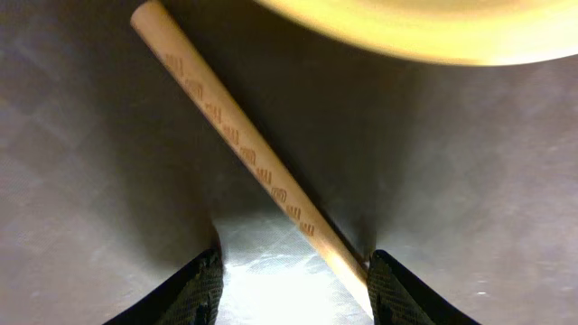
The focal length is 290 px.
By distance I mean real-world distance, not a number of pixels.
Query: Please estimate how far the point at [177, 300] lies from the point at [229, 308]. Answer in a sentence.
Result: In the real scene, the point at [177, 300] and the point at [229, 308] are separated by 1.6 inches, point to point.
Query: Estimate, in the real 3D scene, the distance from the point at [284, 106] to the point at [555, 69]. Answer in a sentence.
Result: A straight line from the point at [284, 106] to the point at [555, 69] would be 3.2 inches long.
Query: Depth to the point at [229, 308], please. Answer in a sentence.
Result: The point at [229, 308] appears at a camera distance of 4.1 inches.
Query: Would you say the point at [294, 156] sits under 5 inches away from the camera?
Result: Yes.
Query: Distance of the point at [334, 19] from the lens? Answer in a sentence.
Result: Seen from the camera, the point at [334, 19] lies at a depth of 2.9 inches.
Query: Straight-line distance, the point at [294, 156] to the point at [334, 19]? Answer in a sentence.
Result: The distance of the point at [294, 156] from the point at [334, 19] is about 1.5 inches.
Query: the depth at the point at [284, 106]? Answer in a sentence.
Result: From the viewpoint of this photo, the point at [284, 106] is 3.2 inches away.
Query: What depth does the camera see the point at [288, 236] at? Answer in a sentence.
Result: The point at [288, 236] appears at a camera distance of 3.8 inches.
